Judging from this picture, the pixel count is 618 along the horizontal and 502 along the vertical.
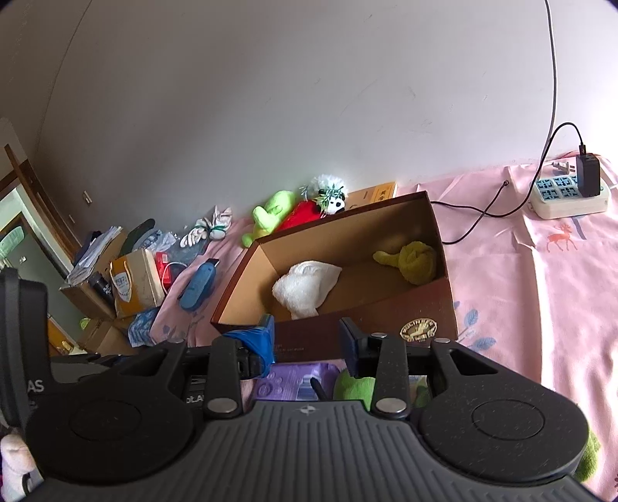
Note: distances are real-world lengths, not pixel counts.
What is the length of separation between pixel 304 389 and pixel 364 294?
20.9cm

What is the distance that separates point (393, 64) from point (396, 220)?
14.16 inches

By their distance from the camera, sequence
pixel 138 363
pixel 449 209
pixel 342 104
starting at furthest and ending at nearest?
pixel 342 104 → pixel 449 209 → pixel 138 363

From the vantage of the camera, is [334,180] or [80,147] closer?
[334,180]

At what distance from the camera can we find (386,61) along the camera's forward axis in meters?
0.510

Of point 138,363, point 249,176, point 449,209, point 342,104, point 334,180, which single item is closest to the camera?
point 138,363

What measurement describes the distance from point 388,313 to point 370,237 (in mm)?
218

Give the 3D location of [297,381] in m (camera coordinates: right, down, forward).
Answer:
(-0.013, 0.147, 0.304)

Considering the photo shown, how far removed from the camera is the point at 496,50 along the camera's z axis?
0.392m

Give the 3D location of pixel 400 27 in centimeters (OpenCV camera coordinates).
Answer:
(19.1, -47.1, 44.5)

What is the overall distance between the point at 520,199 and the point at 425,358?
1.728 ft

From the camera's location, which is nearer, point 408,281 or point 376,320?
point 376,320

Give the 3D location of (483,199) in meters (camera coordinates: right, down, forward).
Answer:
(0.352, -0.106, 0.500)

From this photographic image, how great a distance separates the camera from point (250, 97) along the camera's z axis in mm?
676

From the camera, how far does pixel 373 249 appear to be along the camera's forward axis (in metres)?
0.503

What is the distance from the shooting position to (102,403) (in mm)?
47

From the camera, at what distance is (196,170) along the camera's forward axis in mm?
906

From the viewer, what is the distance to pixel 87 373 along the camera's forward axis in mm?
135

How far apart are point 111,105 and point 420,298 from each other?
124.1 centimetres

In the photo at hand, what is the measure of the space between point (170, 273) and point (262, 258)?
0.507 meters

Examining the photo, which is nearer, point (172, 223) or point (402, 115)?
point (402, 115)

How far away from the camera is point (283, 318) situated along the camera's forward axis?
498mm

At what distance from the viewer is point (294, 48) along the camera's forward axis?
21.81 inches
